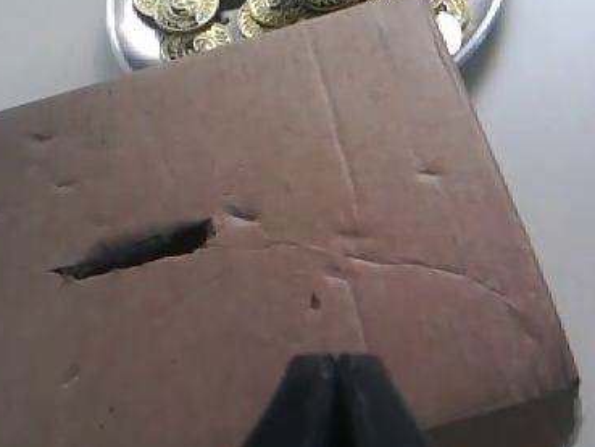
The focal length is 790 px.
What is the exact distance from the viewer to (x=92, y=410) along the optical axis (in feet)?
0.674

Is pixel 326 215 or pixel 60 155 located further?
pixel 60 155

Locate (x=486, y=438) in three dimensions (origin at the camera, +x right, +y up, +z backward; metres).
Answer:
(0.047, -0.053, -0.197)

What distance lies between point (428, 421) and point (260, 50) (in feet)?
0.416

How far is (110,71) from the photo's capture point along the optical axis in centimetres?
40.4

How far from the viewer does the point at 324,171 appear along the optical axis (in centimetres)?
22.5

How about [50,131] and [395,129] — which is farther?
[50,131]

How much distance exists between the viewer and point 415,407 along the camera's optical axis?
0.190m

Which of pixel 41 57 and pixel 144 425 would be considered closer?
pixel 144 425

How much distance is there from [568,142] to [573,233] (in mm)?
43

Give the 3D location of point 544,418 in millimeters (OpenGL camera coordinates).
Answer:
(60, -47, -193)

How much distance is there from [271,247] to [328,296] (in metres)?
0.022

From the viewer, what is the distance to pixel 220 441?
195 mm

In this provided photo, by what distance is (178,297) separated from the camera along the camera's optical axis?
0.216 meters

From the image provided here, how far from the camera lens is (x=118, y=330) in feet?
0.705

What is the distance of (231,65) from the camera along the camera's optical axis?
9.85 inches

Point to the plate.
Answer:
(120, 5)

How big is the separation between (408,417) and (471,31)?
0.294 metres
